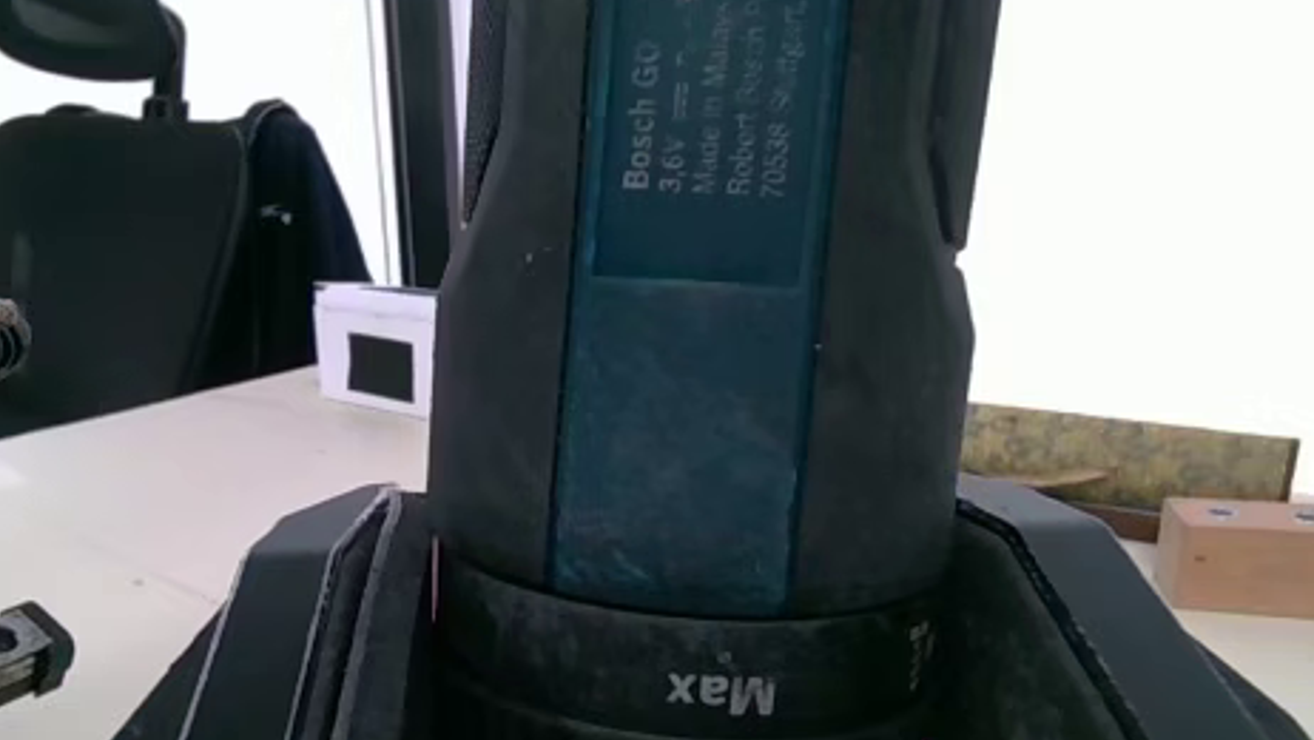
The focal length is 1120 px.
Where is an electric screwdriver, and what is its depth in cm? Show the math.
Location: (703, 337)
Endpoints: (432, 419), (953, 467)
Apparent span = sqrt((953 - 432)^2 + (467 - 419)^2) = 523 px
Physical span ≈ 3.6 cm
Distance = focal length * physical span / apparent span = 1120 * 3.6 / 523 = 7.7 cm
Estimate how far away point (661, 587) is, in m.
0.072
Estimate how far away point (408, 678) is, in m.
0.071
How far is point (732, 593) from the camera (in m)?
0.072
